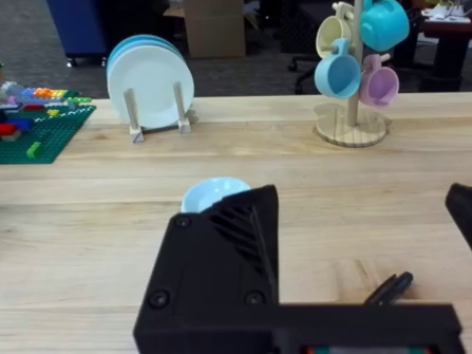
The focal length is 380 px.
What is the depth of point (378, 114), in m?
0.586
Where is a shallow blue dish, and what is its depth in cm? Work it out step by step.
Position in the image: (213, 188)
Opposite edges: (182, 205), (237, 179)
Span in pixels = √((237 - 182)² + (205 - 179)²) = 61 px
True span ≈ 7.0 cm
Distance from the camera = focal length · true span / span in pixels = 380 · 7.0 / 61 = 43.6 cm
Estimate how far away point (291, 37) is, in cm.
312.4
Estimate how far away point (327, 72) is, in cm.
47.8
